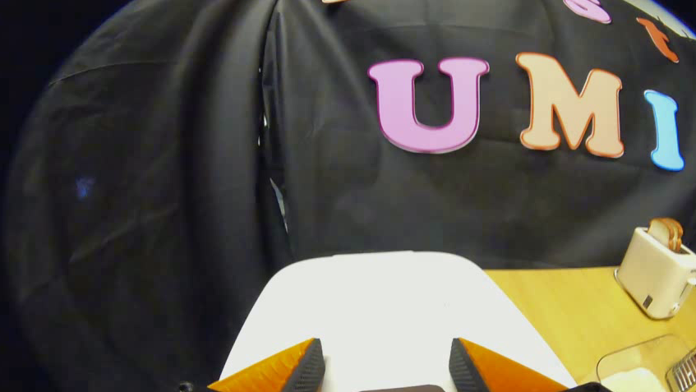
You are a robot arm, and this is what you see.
The z-distance from the camera to the spot at [560, 149] is 48 centimetres.
The camera is separated from the spot at [509, 166] by 55 centimetres.
Measured in 3D, the distance from the spot at [509, 166] to the spot at [557, 295] is 37 centimetres.
Measured from the camera, the closer of the spot at [254, 126] and the spot at [557, 295] is the spot at [557, 295].
The distance between the lens and the spot at [412, 205] is 65 centimetres.
